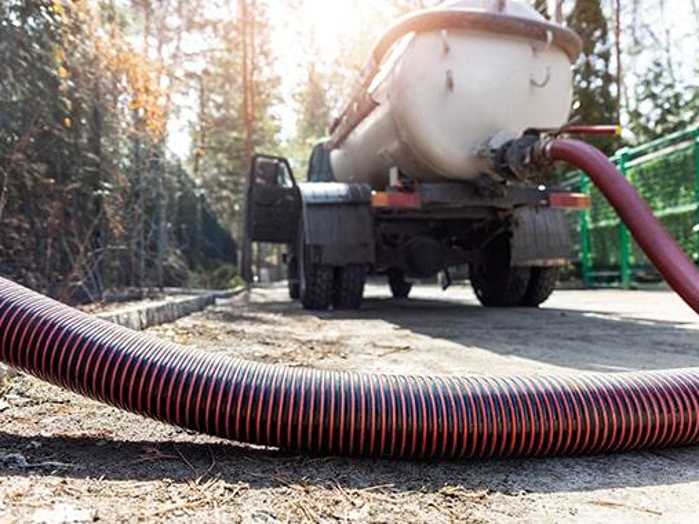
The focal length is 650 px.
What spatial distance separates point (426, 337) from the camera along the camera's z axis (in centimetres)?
400

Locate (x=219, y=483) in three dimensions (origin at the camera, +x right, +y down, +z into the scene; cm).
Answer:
(-30, 51, 149)

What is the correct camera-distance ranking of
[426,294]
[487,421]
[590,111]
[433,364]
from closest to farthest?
[487,421] < [433,364] < [426,294] < [590,111]

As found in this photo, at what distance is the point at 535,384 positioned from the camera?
182 centimetres

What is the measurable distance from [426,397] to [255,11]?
13625mm

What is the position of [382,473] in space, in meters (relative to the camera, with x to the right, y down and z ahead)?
(0.08, 0.53, 1.61)

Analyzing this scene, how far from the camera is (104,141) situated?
523cm

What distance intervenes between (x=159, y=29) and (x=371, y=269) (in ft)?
34.0

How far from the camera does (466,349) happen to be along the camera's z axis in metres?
3.42

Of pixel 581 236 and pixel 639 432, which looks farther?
pixel 581 236

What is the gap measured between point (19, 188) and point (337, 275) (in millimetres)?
2703

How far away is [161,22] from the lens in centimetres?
1436

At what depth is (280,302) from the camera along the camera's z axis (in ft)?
26.3

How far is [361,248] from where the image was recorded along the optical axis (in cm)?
533

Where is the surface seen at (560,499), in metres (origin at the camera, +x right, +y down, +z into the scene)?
(0.47, 0.53, 1.46)

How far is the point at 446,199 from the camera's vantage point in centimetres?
499

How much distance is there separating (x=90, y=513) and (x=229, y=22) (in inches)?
587

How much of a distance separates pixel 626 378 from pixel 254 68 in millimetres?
13564

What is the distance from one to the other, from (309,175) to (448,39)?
4.41 metres

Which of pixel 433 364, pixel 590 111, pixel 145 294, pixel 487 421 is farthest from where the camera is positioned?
pixel 590 111

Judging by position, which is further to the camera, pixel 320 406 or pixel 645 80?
pixel 645 80

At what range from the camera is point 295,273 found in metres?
8.27

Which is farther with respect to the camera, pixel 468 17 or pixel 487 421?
pixel 468 17
